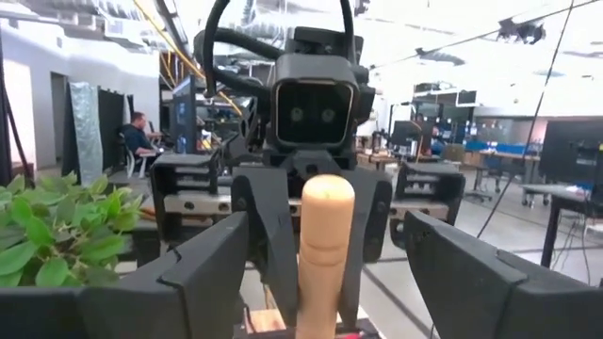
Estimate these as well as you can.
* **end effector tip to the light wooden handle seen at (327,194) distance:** 1.9 cm.
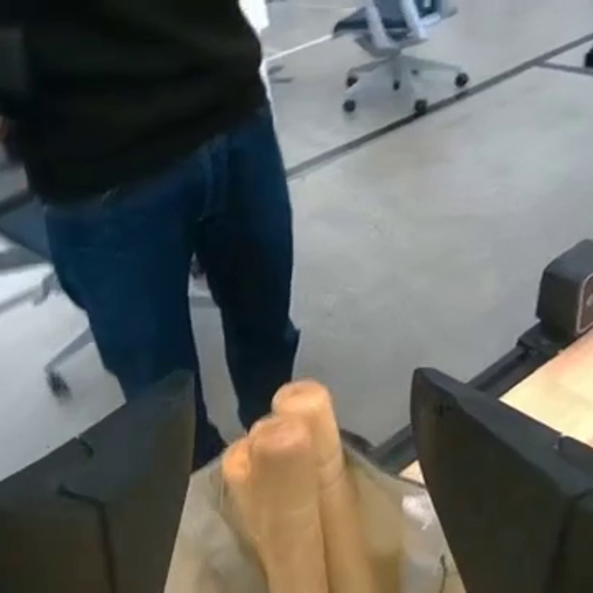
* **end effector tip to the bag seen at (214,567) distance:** 7.7 cm.
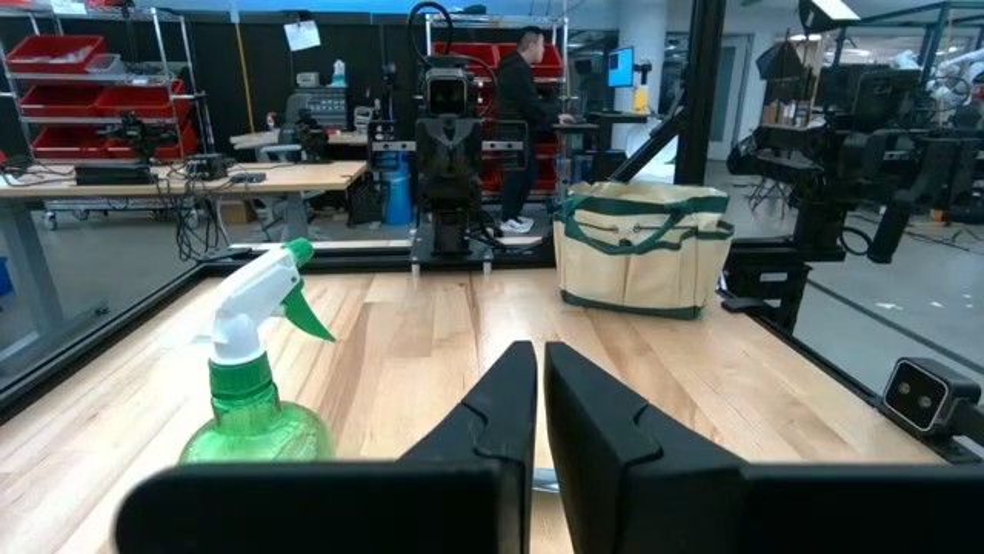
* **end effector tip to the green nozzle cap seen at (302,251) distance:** 22.4 cm.
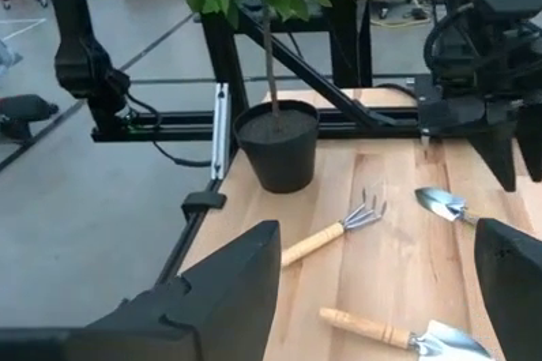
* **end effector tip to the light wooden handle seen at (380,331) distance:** 34.9 cm.
